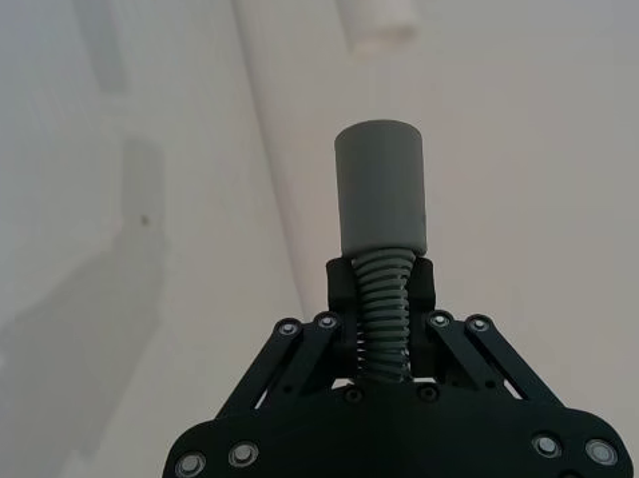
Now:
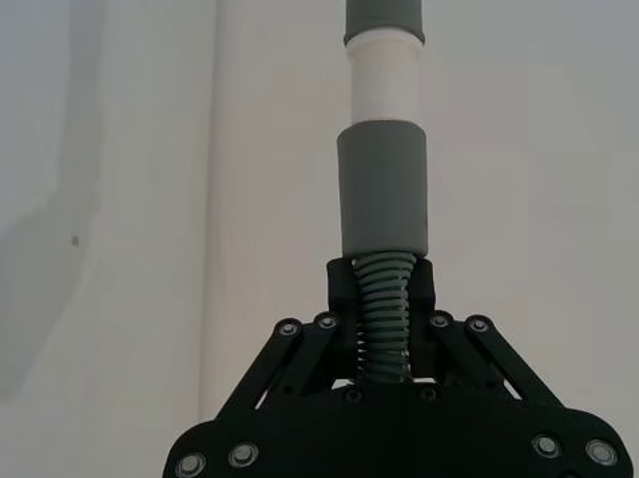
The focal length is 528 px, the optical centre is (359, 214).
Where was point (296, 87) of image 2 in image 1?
[309, 11]
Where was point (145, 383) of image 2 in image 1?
[242, 340]
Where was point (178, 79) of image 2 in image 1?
[184, 37]
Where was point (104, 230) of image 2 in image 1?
[157, 207]
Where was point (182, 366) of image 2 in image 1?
[273, 316]
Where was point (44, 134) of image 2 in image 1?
[67, 129]
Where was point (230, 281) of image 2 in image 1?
[298, 224]
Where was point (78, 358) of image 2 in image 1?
[170, 333]
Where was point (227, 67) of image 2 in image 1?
[232, 10]
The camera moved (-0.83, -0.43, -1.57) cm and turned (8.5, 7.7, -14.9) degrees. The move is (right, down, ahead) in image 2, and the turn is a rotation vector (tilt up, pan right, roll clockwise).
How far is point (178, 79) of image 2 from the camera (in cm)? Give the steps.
Same point in image 1: (184, 37)
Lens distortion: small
Corrected for the turn = (184, 37) rotated by (-8.5, -7.7, 14.9) degrees = (155, 66)
Parallax in x = 155 - 178 = -23 px
Pixels from centre = 155 - 359 = -204 px
Depth = (focal length * move right - pixels from centre * move ahead) / parallax = (528 * (-0.83) - (-204) * (-1.57)) / (-23) = (-438.24 - 320.28) / (-23) = -758.52 / (-23) = 33.0 cm
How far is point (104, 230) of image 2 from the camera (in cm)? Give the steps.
Same point in image 1: (157, 207)
Lens distortion: small
Corrected for the turn = (157, 207) rotated by (-8.5, -7.7, 14.9) degrees = (70, 222)
Parallax in x = 70 - 104 = -34 px
Pixels from centre = 70 - 359 = -289 px
Depth = (focal length * move right - pixels from centre * move ahead) / parallax = (528 * (-0.83) - (-289) * (-1.57)) / (-34) = (-438.24 - 453.73) / (-34) = -891.97 / (-34) = 26.2 cm
